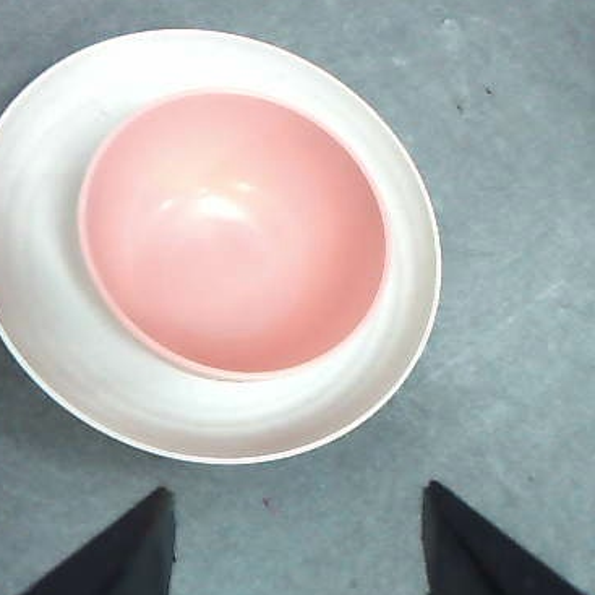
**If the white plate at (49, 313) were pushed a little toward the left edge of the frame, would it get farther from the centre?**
yes

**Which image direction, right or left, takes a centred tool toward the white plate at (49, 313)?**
left

